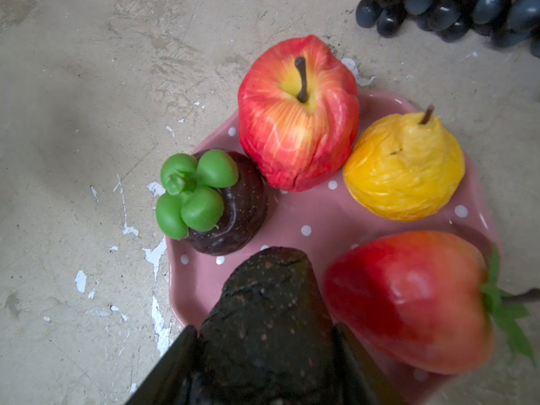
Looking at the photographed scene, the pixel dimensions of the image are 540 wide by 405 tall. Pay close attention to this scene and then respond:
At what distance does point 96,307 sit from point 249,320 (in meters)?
0.183

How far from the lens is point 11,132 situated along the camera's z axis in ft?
0.808

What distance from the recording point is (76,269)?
20.0 cm

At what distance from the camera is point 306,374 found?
0.069m

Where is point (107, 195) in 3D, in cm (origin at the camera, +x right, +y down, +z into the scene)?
(-14.8, -0.6, 20.8)

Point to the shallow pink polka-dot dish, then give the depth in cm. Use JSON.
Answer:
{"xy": [323, 220], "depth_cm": 16.1}

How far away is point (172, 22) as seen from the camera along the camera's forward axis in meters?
0.234

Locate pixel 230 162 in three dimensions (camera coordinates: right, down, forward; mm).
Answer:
(-20, -19, 119)

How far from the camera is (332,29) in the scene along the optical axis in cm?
20.0

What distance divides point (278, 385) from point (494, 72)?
0.227 meters

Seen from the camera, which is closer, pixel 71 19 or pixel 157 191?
pixel 157 191

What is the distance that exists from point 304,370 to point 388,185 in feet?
0.284

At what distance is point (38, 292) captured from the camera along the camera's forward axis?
0.664ft

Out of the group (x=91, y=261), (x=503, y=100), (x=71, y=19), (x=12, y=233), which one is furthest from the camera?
(x=71, y=19)

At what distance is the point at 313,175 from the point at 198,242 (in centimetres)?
7.1

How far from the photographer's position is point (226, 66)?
0.695 feet

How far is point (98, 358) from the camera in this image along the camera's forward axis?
7.13 inches
